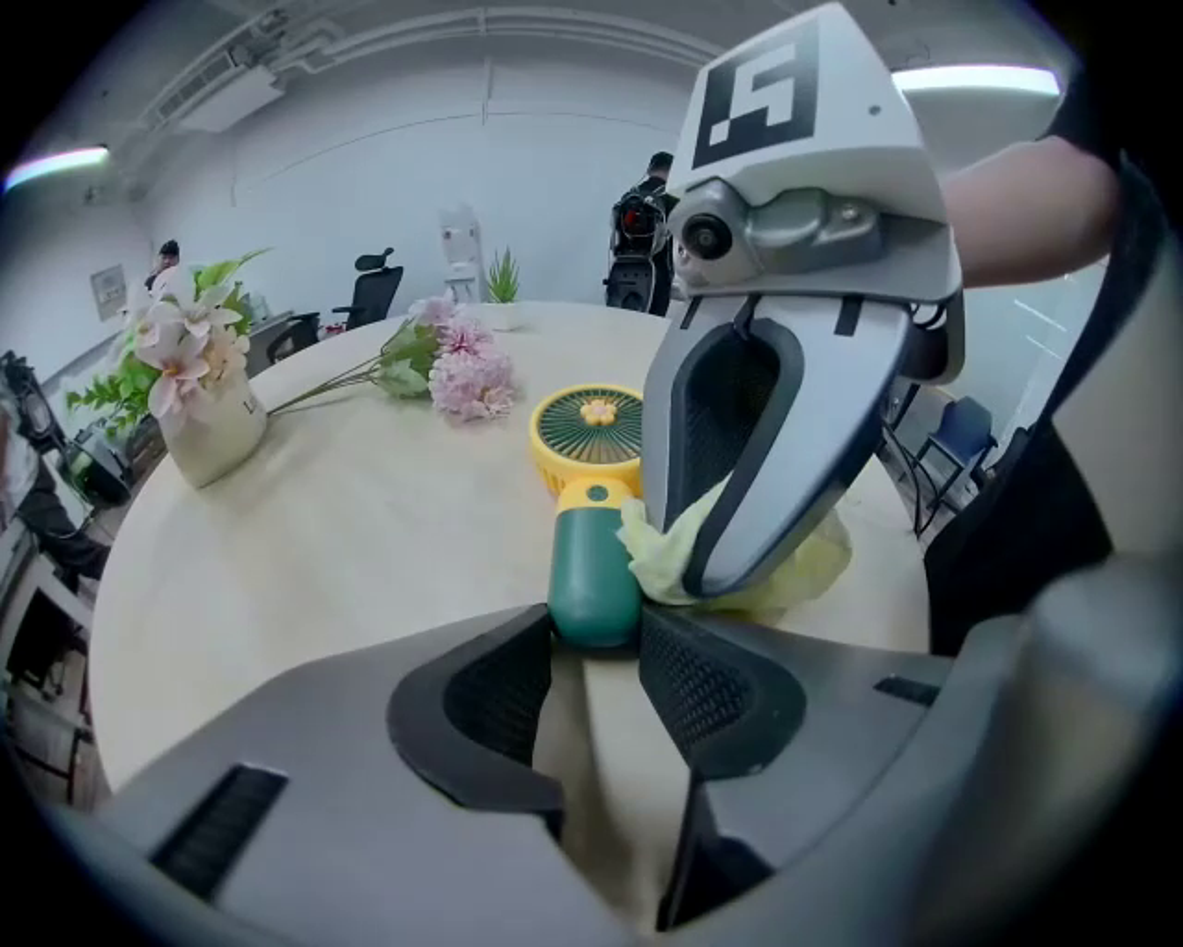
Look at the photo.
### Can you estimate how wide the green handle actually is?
It's about 27 mm across.

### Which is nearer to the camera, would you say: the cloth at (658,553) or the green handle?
The green handle is the nearer one.

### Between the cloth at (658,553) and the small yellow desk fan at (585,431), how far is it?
Approximately 65 mm.

